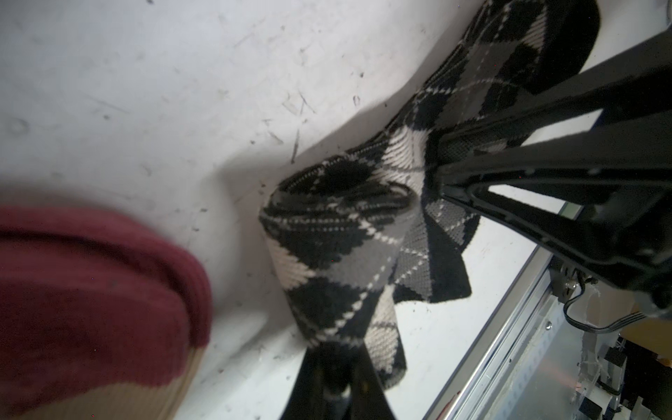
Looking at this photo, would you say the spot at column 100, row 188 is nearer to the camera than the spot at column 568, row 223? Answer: yes
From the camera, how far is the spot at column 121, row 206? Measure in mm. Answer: 64
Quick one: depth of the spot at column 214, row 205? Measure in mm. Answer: 76
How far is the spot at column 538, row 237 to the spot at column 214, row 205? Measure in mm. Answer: 128
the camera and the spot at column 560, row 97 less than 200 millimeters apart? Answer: yes
